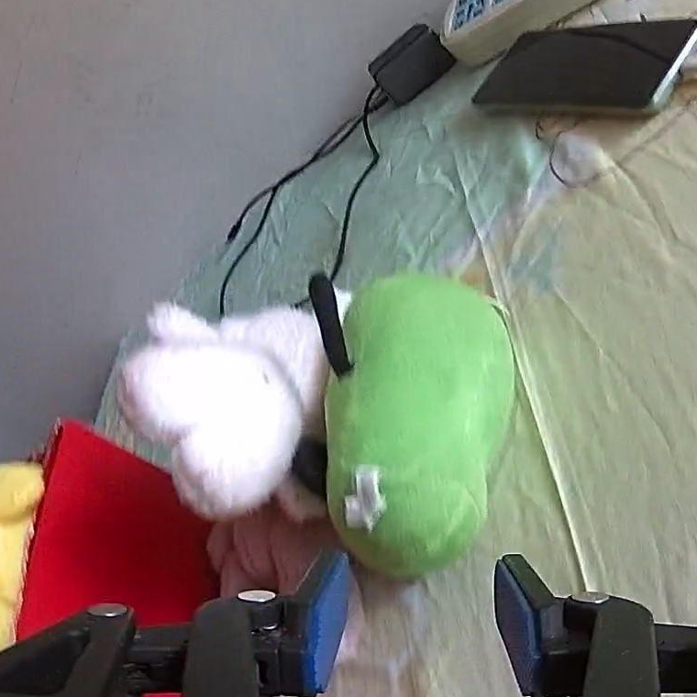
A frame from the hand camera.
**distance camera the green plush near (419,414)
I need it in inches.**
9.2

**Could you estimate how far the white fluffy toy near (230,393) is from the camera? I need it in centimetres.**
23.7

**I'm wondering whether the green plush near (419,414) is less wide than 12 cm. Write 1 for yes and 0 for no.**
1

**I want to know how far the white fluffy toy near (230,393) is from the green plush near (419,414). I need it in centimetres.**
6.8

